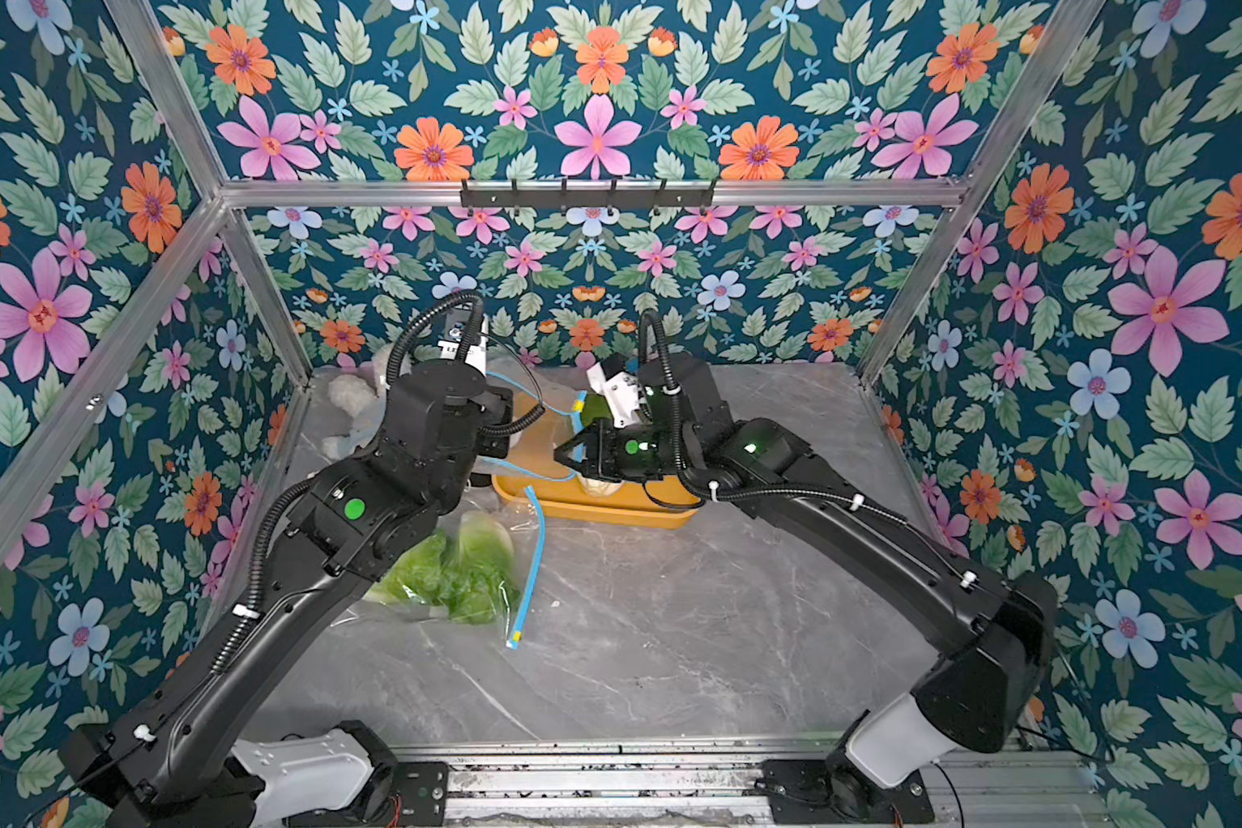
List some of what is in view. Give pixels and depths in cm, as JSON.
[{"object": "aluminium base rail", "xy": [621, 795], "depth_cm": 76.2}]
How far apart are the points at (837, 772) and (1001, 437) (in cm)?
57.9
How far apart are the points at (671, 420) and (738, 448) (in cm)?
6.8
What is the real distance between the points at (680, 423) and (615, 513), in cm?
40.8
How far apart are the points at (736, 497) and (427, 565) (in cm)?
49.6
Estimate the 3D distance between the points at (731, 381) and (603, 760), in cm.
75.6
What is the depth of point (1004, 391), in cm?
90.7
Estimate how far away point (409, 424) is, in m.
0.433
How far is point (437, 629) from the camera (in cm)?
89.3
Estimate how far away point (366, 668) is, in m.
0.862
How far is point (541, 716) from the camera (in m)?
0.818
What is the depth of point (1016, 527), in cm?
89.1
